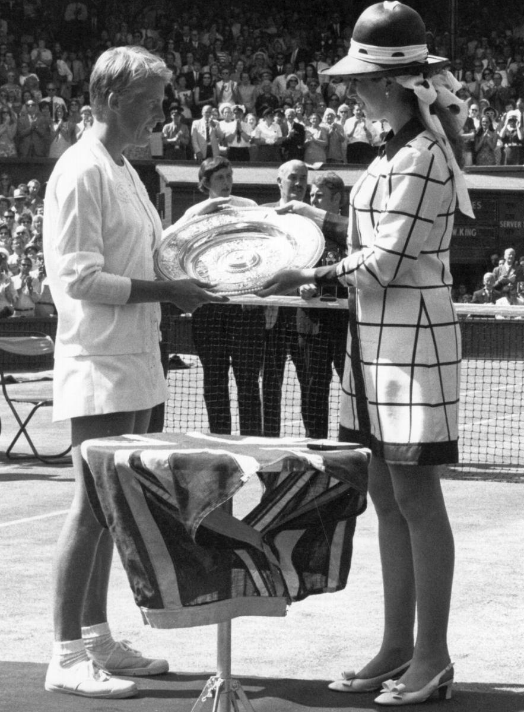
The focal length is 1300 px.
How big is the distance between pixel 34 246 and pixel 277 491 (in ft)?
55.5

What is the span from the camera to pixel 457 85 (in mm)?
3817

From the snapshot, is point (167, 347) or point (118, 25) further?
point (118, 25)

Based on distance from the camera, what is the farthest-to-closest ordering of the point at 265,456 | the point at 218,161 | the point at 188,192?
the point at 188,192 > the point at 218,161 > the point at 265,456

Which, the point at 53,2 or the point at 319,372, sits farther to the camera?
the point at 53,2

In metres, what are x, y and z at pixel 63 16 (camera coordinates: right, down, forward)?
(-4.77, -8.14, 31.25)

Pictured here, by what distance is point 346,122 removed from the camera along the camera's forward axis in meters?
25.2

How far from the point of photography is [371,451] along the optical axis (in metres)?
3.70

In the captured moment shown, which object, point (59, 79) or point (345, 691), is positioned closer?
point (345, 691)

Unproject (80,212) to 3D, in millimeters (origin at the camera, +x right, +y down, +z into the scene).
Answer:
(-511, -404, 3669)

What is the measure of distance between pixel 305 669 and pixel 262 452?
134cm

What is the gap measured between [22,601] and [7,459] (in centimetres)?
457

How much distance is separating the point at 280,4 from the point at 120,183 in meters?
31.3

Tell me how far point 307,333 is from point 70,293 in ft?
14.1

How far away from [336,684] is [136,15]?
2978 cm

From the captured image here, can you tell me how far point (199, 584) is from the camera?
119 inches

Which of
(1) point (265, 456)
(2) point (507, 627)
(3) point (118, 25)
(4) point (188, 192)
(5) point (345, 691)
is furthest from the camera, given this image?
(3) point (118, 25)

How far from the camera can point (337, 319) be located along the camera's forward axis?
311 inches

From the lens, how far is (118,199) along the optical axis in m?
3.78

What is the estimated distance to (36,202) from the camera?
2142 centimetres

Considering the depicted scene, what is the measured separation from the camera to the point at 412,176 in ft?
11.8

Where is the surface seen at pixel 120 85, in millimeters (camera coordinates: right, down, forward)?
(-404, -774, 3728)

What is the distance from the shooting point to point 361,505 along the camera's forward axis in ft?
10.4
